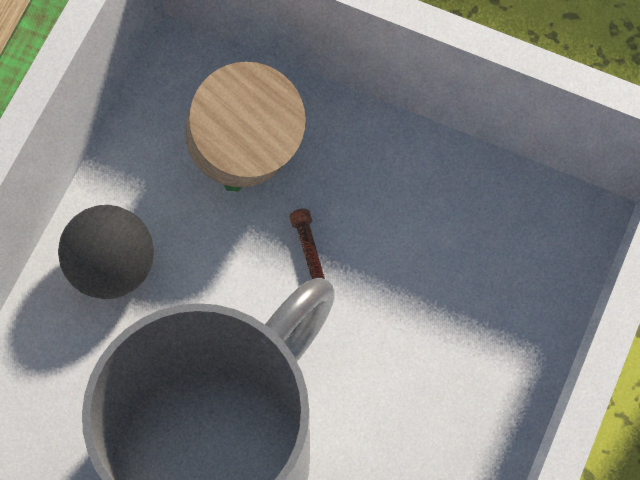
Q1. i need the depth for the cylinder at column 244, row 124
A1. Approx. 599 mm.

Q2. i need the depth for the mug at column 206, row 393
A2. Approx. 606 mm.

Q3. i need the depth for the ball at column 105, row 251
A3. Approx. 592 mm.

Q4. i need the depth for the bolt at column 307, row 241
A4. Approx. 627 mm.

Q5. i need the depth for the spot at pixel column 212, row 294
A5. Approx. 625 mm.

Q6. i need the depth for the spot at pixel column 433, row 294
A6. Approx. 626 mm.

